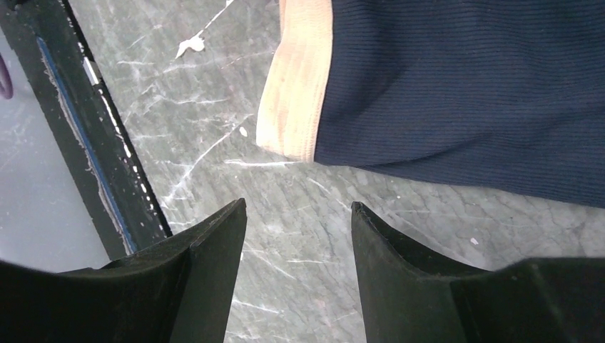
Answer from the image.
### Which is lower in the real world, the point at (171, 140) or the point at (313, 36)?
It's the point at (171, 140).

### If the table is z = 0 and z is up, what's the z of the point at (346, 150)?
It's 0.8 inches up.

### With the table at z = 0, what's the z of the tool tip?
I'd estimate 2.6 inches.

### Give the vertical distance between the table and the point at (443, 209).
It's 0.0 inches up.

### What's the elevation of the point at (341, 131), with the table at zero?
Its height is 0.8 inches.

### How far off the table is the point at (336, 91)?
Its height is 0.9 inches.

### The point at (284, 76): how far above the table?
Its height is 1.3 inches.

